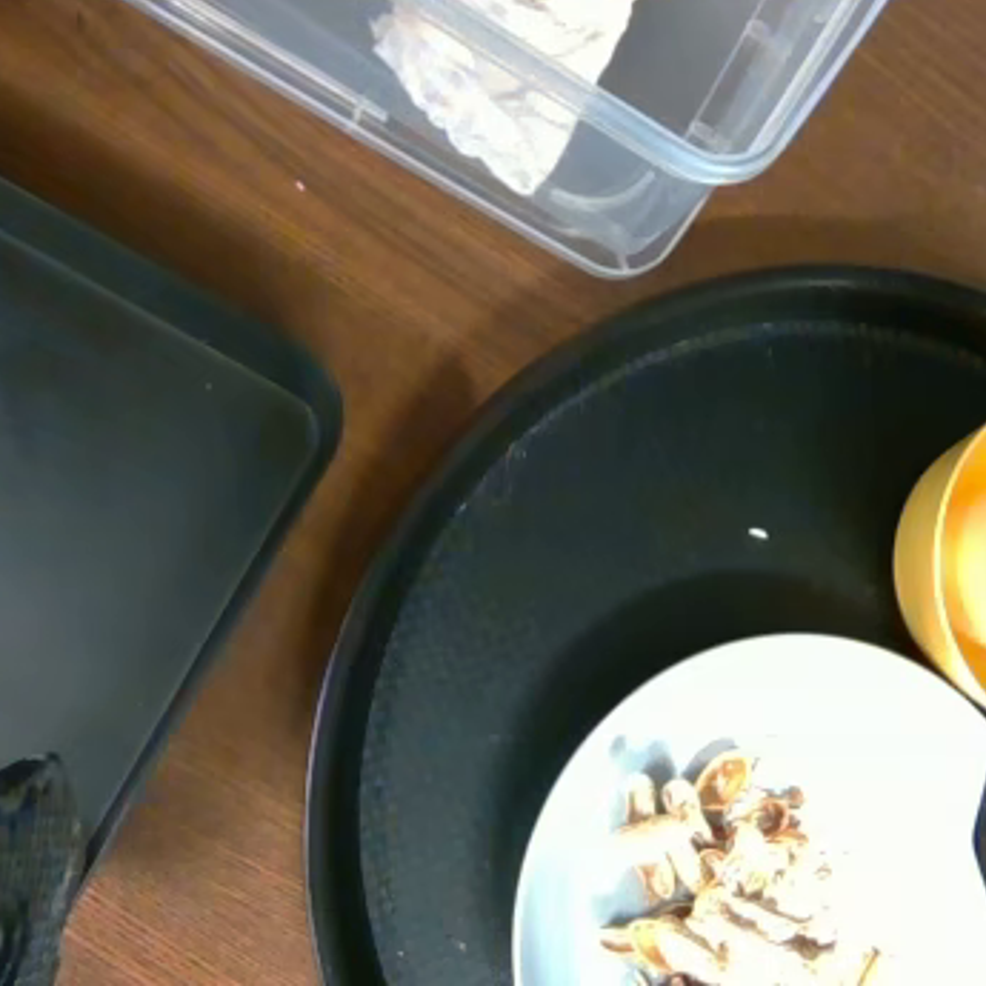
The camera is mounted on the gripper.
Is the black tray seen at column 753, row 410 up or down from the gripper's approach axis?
down
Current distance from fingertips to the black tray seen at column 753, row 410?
~0.254 meters
